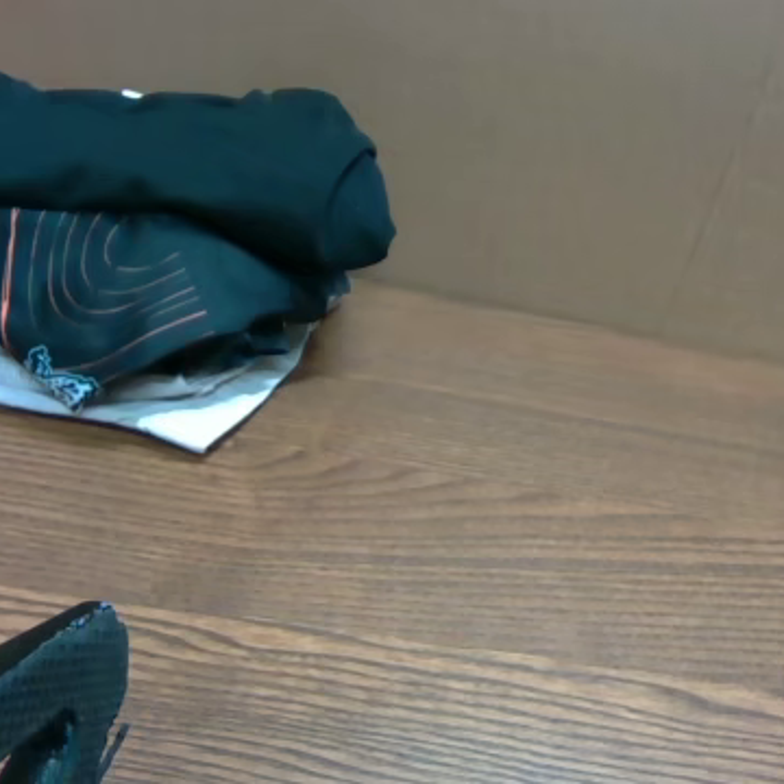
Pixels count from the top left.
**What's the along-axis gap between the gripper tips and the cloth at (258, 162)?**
The cloth at (258, 162) is 13 inches ahead.

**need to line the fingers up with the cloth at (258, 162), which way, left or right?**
I'd say left.

